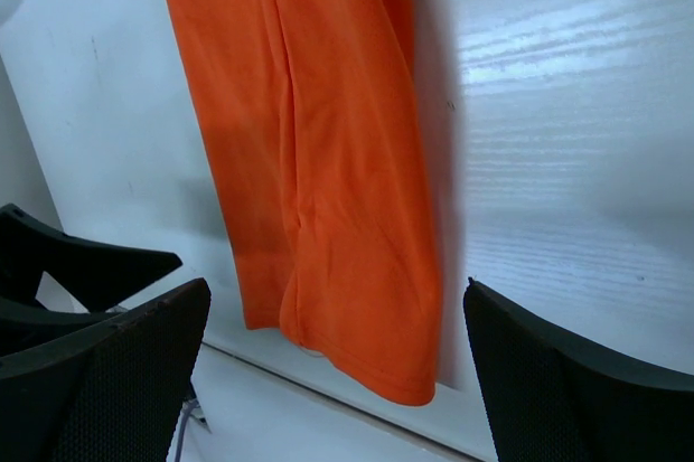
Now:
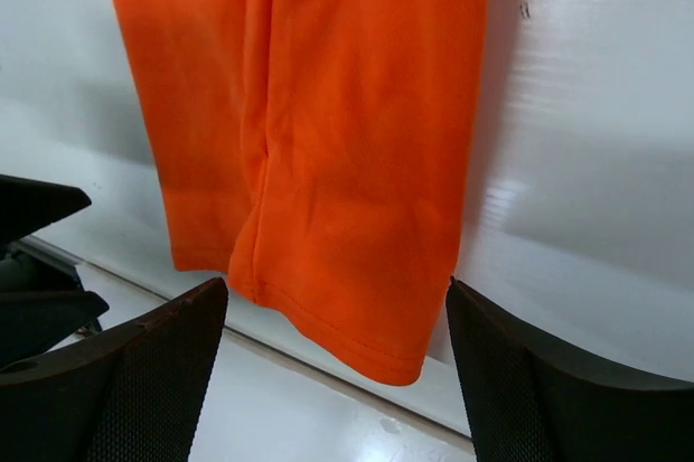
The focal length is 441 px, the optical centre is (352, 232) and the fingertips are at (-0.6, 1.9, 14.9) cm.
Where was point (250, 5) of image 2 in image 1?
[281, 124]
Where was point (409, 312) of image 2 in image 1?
[411, 338]
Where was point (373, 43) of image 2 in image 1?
[357, 141]
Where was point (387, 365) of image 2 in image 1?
[401, 386]
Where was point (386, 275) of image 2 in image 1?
[390, 310]
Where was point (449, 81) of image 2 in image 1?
[405, 159]
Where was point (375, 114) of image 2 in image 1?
[365, 188]
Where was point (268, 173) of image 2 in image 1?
[300, 240]
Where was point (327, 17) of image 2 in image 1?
[328, 127]
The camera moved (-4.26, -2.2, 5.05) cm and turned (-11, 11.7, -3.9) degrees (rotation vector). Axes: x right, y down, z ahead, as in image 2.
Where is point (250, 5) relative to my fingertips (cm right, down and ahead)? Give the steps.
Same point in image 1: (281, 124)
Lens distortion: small
Corrected for the turn = (281, 124) rotated by (11, -11.7, 3.9) degrees = (187, 10)
Shift in x = 187 - 250 = -63 px
Pixels from centre = 187 - 352 = -165 px
Depth = (focal length * move right - pixels from centre * move ahead) / shift = (441 * (-4.26) - (-165) * 5.05) / (-63) = (-1878.66 - (-833.25)) / (-63) = -1045.41 / (-63) = 16.6 cm
Right of the camera = (x - centre x) * depth / focal length = (250 - 352) * 16.6 / 441 = -3.8 cm
Down from the camera = (y - centre y) * depth / focal length = (5 - 232) * 16.6 / 441 = -8.5 cm
Offset = (right, down, depth) - fingertips = (-3.8, -8.5, 16.6) - (-0.6, 1.9, 14.9) = (-3.2, -10.4, 1.7) cm
Between the fingers? no
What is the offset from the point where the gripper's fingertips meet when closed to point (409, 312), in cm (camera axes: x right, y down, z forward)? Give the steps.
Same point in image 1: (411, 338)
Lens distortion: small
Corrected for the turn = (411, 338) rotated by (11, -11.7, 3.9) degrees = (316, 251)
Shift in x = 316 - 409 = -93 px
Pixels from centre = 316 - 352 = -36 px
Depth = (focal length * move right - pixels from centre * move ahead) / shift = (441 * (-4.26) - (-36) * 5.05) / (-93) = (-1878.66 - (-181.8)) / (-93) = -1696.86 / (-93) = 18.2 cm
Right of the camera = (x - centre x) * depth / focal length = (409 - 352) * 18.2 / 441 = 2.4 cm
Down from the camera = (y - centre y) * depth / focal length = (312 - 232) * 18.2 / 441 = 3.3 cm
Offset = (right, down, depth) - fingertips = (2.4, 3.3, 18.2) - (-0.6, 1.9, 14.9) = (3.0, 1.4, 3.3) cm
Between the fingers? no
